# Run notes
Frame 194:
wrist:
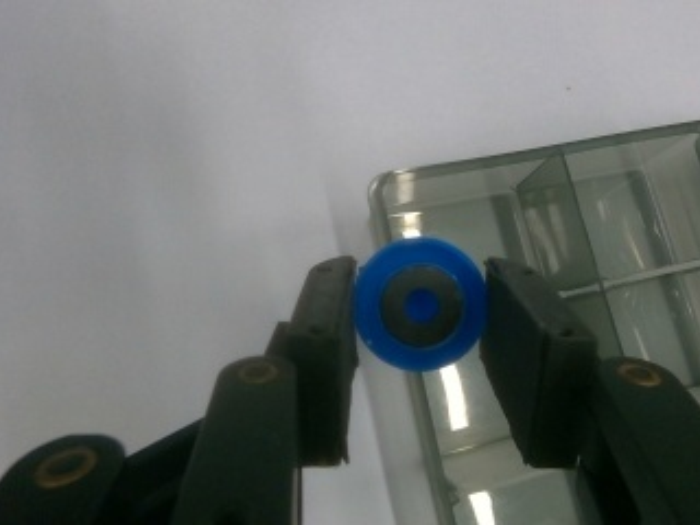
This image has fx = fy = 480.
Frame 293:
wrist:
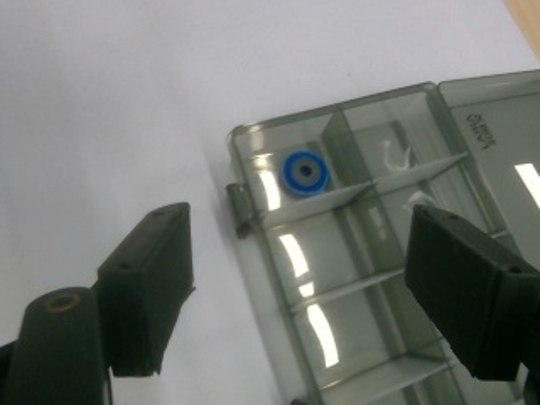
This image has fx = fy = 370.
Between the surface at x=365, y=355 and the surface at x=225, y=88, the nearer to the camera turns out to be the surface at x=365, y=355.
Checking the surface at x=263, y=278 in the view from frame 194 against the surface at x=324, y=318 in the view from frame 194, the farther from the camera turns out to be the surface at x=263, y=278 in the view from frame 194.
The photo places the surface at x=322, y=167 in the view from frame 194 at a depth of 7.5 inches.
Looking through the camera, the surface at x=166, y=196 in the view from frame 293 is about 8.6 inches away.
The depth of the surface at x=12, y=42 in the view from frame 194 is 7.5 inches.
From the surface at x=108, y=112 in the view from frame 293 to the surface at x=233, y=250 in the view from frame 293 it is 4.6 inches.
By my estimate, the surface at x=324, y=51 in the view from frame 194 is 7.9 inches from the camera.
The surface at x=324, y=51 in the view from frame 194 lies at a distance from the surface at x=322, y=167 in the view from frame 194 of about 2.1 inches.
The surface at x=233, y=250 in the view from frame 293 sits 8.4 inches from the camera.
